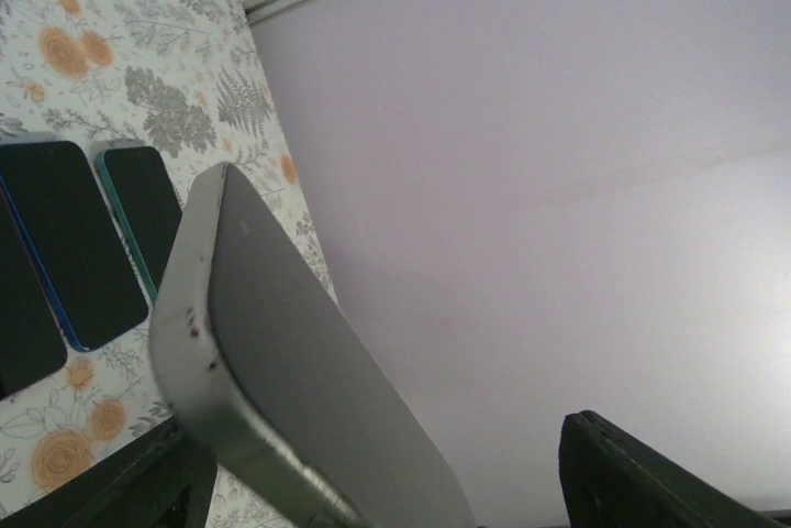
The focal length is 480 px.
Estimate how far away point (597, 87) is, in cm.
68.5
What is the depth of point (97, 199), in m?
0.359
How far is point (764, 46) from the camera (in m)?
0.630
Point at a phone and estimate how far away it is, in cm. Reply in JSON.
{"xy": [43, 169], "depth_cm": 32.3}
